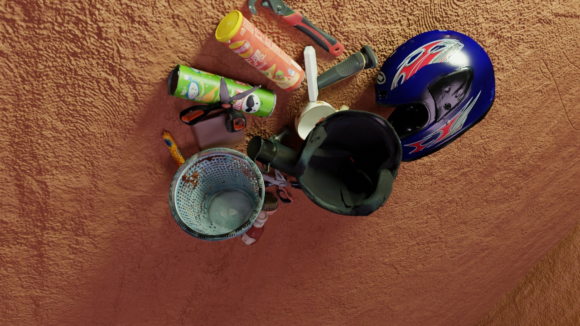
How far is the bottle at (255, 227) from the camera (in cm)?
122.9
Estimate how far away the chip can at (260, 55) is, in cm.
90.2
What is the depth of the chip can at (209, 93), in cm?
92.9
